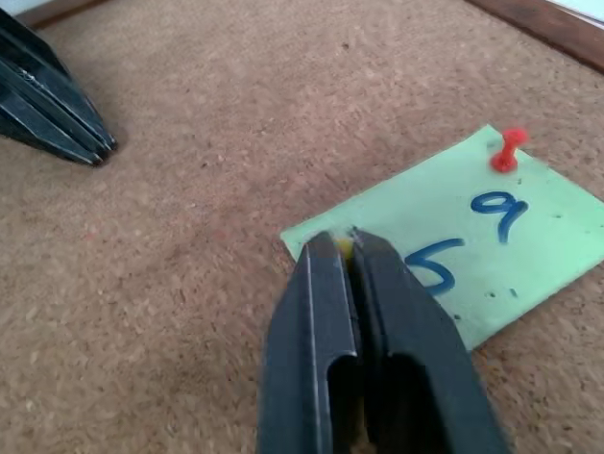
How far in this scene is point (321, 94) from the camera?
5.62 inches

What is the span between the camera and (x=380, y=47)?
15.3 centimetres

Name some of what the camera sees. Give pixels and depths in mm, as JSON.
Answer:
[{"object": "small light green paper note", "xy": [475, 257], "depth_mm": 102}]

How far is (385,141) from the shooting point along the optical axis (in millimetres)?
127

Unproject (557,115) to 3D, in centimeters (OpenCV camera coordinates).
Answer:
(8.5, -3.7, 12.5)

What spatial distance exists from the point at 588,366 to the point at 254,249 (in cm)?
8.7

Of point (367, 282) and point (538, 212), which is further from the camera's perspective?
point (538, 212)

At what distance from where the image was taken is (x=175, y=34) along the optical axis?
176mm

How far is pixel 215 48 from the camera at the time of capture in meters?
0.166

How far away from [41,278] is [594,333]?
152 mm

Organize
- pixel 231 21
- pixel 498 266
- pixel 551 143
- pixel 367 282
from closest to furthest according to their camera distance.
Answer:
1. pixel 367 282
2. pixel 498 266
3. pixel 551 143
4. pixel 231 21

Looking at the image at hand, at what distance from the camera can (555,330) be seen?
0.091 metres

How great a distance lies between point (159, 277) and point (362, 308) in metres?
0.064

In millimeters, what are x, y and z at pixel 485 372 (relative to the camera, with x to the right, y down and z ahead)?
(43, 34, 87)

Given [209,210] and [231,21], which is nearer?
[209,210]

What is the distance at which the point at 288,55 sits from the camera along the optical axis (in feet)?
0.517

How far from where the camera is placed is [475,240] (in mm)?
104

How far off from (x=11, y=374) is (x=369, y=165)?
0.389 ft
